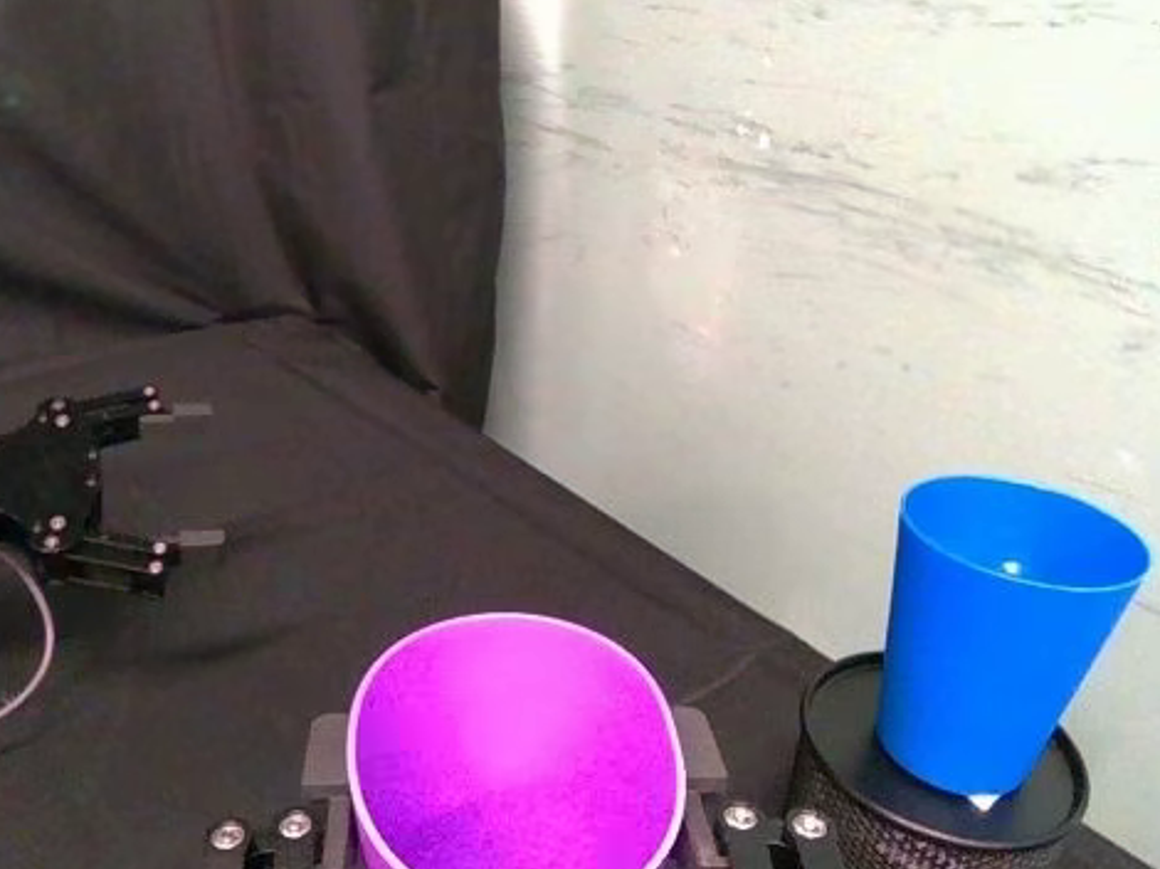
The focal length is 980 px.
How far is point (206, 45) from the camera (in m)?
0.77
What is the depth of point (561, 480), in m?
1.14
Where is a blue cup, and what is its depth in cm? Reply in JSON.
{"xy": [973, 583], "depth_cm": 25.6}
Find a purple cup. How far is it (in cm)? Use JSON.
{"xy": [514, 744], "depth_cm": 17.0}
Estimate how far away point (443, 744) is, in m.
0.17
